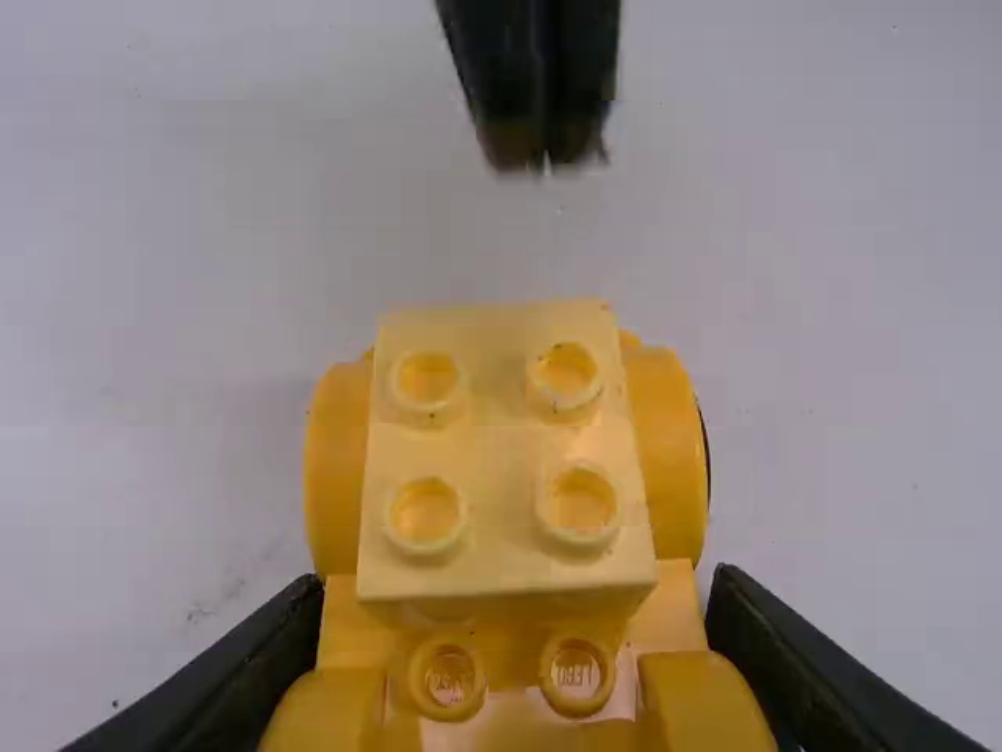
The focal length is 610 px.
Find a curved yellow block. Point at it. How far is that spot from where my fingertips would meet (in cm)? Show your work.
Where the fingertips would meet: at (517, 604), depth ≈ 9.5 cm
Curved yellow block: at (666, 414), depth ≈ 8.5 cm
Ahead = object depth - fingertip depth = 8.5 - 9.5 = -1.0 cm
Right of the fingertips ≈ 2.1 cm
Down from the fingertips ≈ -3.0 cm
Total distance = sqrt(ahead^2 + right^2 + down^2) = sqrt((-1.0)^2 + 2.1^2 + (-3.0)^2) = 3.8 cm
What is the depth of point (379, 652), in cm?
7.8
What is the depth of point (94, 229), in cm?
15.2
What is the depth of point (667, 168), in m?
0.164
